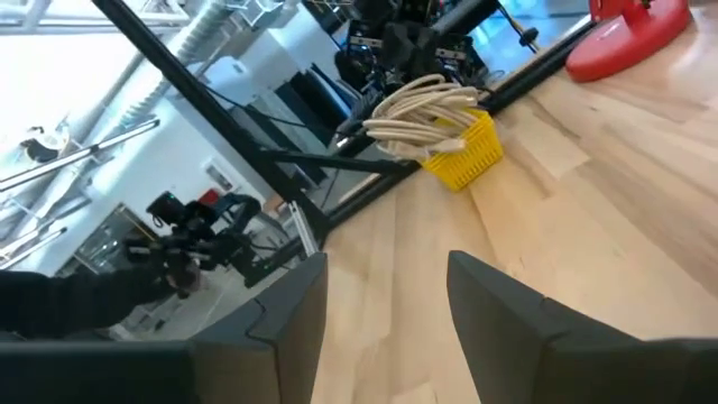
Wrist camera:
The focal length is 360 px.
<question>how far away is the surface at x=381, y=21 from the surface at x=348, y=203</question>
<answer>0.42 meters</answer>
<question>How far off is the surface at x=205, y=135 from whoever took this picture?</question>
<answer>4.93 meters</answer>
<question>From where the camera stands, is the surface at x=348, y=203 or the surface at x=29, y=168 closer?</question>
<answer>the surface at x=348, y=203</answer>
